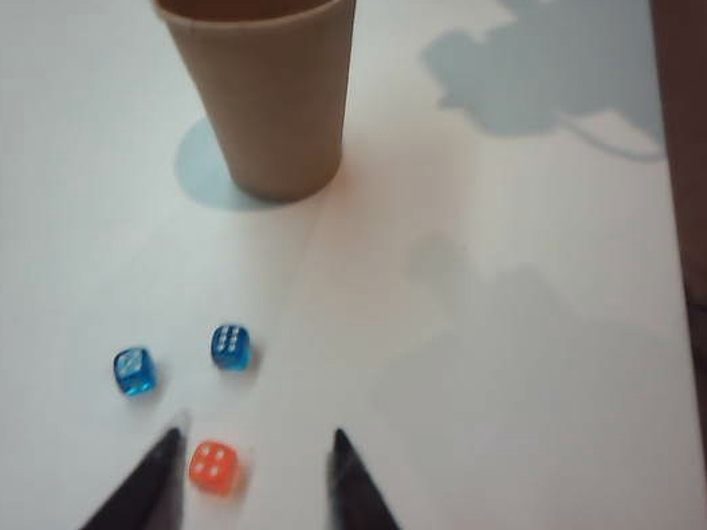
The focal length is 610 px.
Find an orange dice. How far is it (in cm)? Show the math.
Position in the image: (212, 463)
Endpoints: (190, 460), (237, 474)
Apparent size = √((237 - 190)² + (474 - 460)²) = 49 px
Actual size ≈ 1.5 cm
Distance = focal length · actual size / apparent size = 610 · 1.5 / 49 = 18.7 cm
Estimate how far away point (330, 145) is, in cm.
25.8
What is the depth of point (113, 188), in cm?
28.3
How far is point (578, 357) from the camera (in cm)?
21.3
